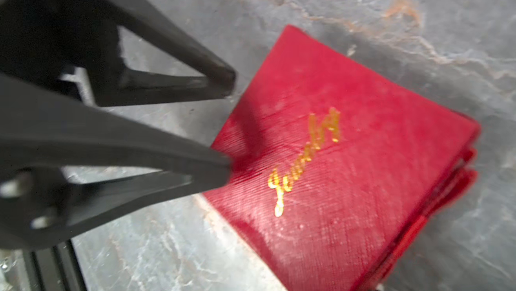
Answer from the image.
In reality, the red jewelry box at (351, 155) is 8.8 cm wide.
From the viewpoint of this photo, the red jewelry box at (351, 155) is 9.7 cm away.
